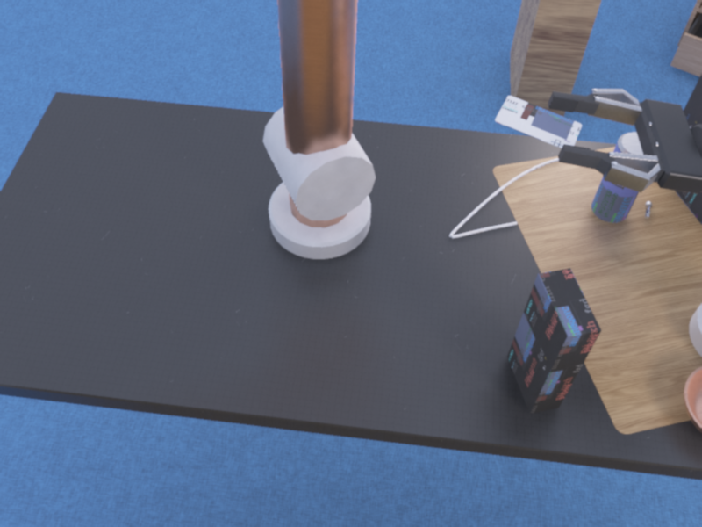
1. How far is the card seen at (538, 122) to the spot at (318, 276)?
Approximately 36.2 cm.
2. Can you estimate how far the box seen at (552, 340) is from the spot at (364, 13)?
Approximately 219.8 cm.
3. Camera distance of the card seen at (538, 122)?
Approximately 77.3 cm.
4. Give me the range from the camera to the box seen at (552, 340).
Approximately 75.8 cm.
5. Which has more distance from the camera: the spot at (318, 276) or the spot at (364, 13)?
The spot at (364, 13).
